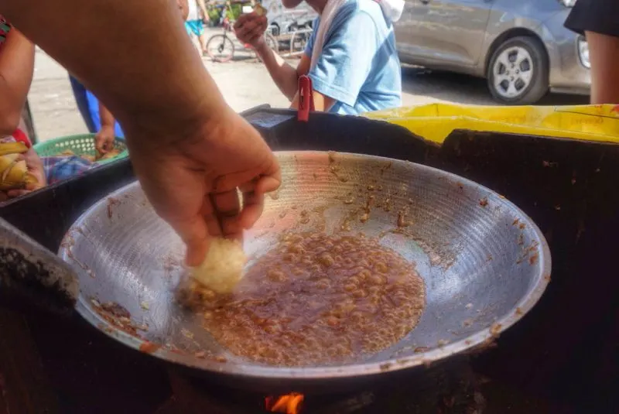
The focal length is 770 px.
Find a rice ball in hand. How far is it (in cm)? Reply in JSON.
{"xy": [221, 266], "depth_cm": 84.6}
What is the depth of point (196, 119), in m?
0.732
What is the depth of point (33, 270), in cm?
65.3
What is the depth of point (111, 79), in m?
0.675
